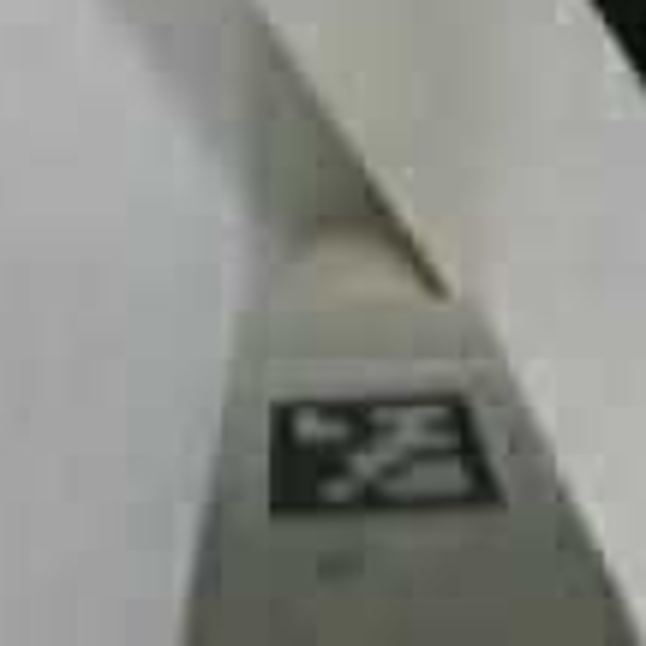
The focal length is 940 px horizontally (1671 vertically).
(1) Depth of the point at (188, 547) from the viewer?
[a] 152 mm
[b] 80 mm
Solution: a
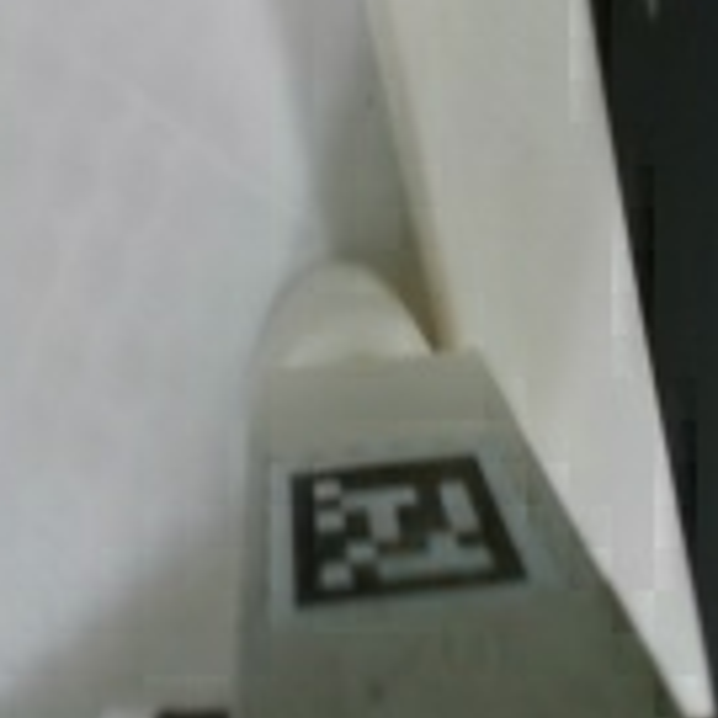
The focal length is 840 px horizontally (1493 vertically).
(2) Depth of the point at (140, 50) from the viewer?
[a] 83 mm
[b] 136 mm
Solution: b
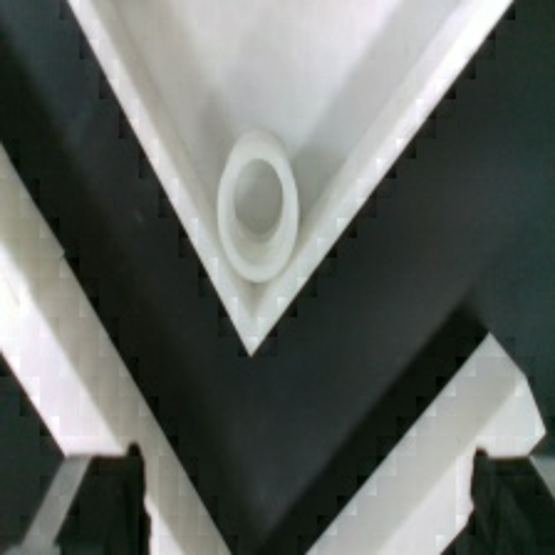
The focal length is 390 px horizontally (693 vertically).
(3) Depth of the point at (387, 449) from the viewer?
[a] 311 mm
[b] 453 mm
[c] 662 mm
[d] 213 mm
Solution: d
